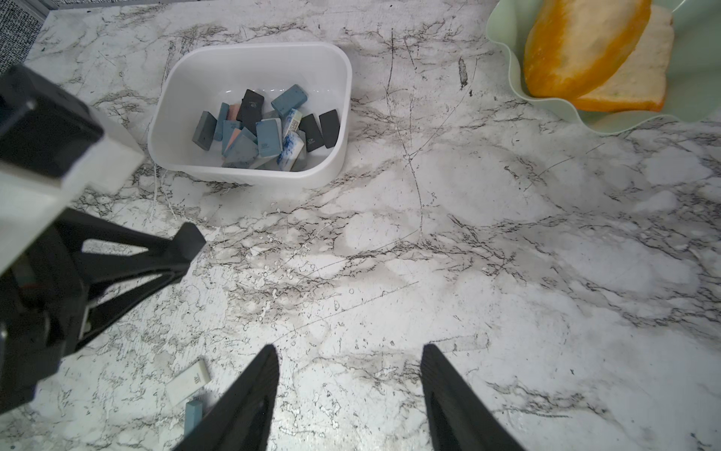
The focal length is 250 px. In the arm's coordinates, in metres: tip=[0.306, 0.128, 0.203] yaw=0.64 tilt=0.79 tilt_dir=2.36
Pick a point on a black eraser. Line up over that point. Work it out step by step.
Black eraser: pixel (314, 138)
Going straight down, the gripper lands at: (378, 327)
Error right in the image ≈ -0.078 m
Error up in the image ≈ 0.218 m
Image right, in the arm's axes = (cos(yaw), sin(yaw)) = (cos(0.64), sin(0.64)) = (0.802, 0.597)
Image up, in the arm's axes = (-sin(yaw), cos(yaw)) = (-0.597, 0.802)
Move = error right * image right + error up * image up = -0.078 * (0.802, 0.597) + 0.218 * (-0.597, 0.802) = (-0.193, 0.128) m
Target = tip + move = (0.306, 0.128) + (-0.193, 0.128) = (0.113, 0.256) m
Length of the move = sqrt((-0.193)^2 + 0.128^2) = 0.232 m
Lined up before the move (within 0.02 m)? 0.232 >= 0.02, so no
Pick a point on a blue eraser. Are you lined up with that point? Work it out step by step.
Blue eraser: pixel (294, 97)
Going straight down, the gripper lands at: (378, 327)
Error right in the image ≈ -0.108 m
Error up in the image ≈ 0.277 m
Image right, in the arm's axes = (cos(yaw), sin(yaw)) = (cos(0.64), sin(0.64)) = (0.802, 0.597)
Image up, in the arm's axes = (-sin(yaw), cos(yaw)) = (-0.597, 0.802)
Move = error right * image right + error up * image up = -0.108 * (0.802, 0.597) + 0.277 * (-0.597, 0.802) = (-0.252, 0.158) m
Target = tip + move = (0.306, 0.128) + (-0.252, 0.158) = (0.054, 0.286) m
Length of the move = sqrt((-0.252)^2 + 0.158^2) = 0.297 m
Lined up (within 0.02 m)? 0.297 >= 0.02, so no
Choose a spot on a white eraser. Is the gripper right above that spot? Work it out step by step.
White eraser: pixel (193, 378)
Going straight down, the gripper lands at: (378, 327)
Error right in the image ≈ -0.210 m
Error up in the image ≈ -0.053 m
Image right, in the arm's axes = (cos(yaw), sin(yaw)) = (cos(0.64), sin(0.64)) = (0.802, 0.597)
Image up, in the arm's axes = (-sin(yaw), cos(yaw)) = (-0.597, 0.802)
Move = error right * image right + error up * image up = -0.210 * (0.802, 0.597) + (-0.053) * (-0.597, 0.802) = (-0.137, -0.168) m
Target = tip + move = (0.306, 0.128) + (-0.137, -0.168) = (0.169, -0.040) m
Length of the move = sqrt((-0.137)^2 + (-0.168)^2) = 0.217 m
Lined up (within 0.02 m)? 0.217 >= 0.02, so no
